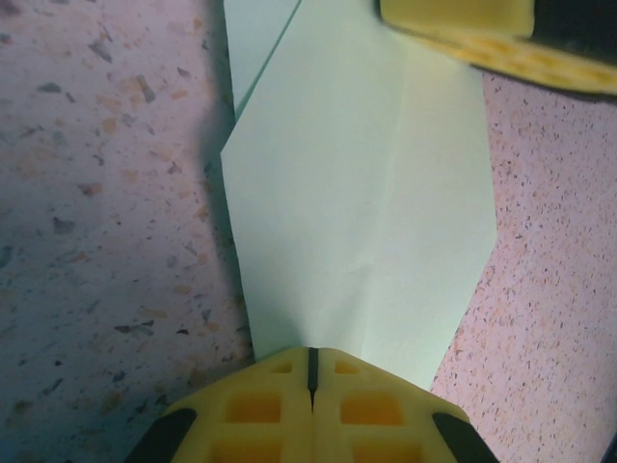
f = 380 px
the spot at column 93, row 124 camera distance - 6.3 centimetres
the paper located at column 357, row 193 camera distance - 10.0 centimetres
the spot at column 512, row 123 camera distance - 14.8 centimetres
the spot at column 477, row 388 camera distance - 15.4 centimetres
